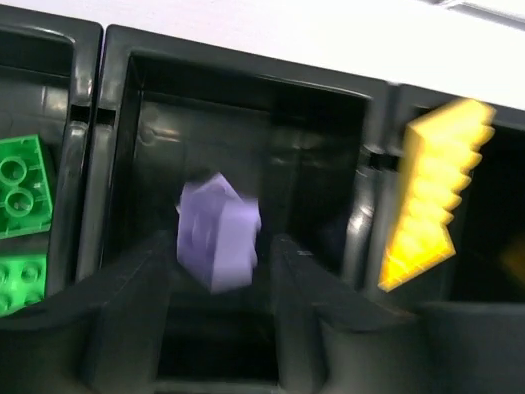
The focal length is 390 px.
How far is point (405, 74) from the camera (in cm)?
25.3
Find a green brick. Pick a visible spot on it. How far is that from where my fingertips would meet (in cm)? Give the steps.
Where the fingertips would meet: pixel (219, 240), depth ≈ 14.9 cm
Green brick: pixel (12, 167), depth ≈ 19.6 cm
Forward = object depth − fingertip depth = 19.6 − 14.9 = 4.7 cm
Right of the fingertips ≈ -10.6 cm
Down from the fingertips ≈ -3.1 cm
Distance = √(forward² + right² + down²) = √(4.7² + (-10.6)² + (-3.1)²) = 12.0 cm
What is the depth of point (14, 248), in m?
0.22
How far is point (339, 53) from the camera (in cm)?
24.5
